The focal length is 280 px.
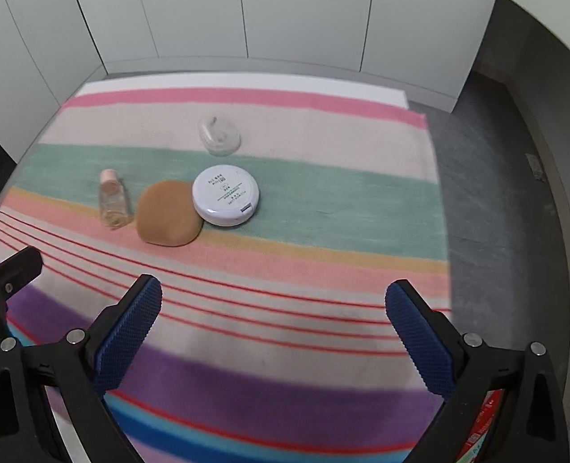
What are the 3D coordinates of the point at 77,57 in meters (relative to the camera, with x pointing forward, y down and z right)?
(0.897, -0.865, -1.070)

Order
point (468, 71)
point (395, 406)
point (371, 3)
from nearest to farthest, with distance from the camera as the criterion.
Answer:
point (395, 406), point (371, 3), point (468, 71)

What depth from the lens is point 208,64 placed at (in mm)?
1051

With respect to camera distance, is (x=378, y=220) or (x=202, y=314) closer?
(x=202, y=314)

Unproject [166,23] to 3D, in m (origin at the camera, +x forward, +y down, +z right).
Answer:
(0.858, -0.893, -0.513)

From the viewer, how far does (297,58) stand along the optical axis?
95.2cm

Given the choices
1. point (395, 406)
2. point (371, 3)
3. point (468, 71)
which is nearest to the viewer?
point (395, 406)

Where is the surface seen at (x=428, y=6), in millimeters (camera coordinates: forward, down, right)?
(596, -728, 505)

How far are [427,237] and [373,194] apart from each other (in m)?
0.065

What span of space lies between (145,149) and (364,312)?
0.279 m

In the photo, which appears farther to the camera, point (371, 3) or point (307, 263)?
point (371, 3)

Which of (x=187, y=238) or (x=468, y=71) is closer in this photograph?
(x=187, y=238)

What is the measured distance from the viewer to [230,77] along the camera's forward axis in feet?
1.085

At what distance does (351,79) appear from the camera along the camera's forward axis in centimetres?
98.5

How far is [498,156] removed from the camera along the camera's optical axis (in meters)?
0.870

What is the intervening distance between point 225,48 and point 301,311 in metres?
1.149

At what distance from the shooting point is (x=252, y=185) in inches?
9.19

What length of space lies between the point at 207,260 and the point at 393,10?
3.229 feet

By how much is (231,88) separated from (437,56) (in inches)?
35.78

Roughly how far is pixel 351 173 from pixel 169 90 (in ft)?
0.895

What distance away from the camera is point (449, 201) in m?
0.781

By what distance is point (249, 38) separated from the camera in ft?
2.953

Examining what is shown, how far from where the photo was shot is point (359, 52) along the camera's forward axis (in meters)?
0.858
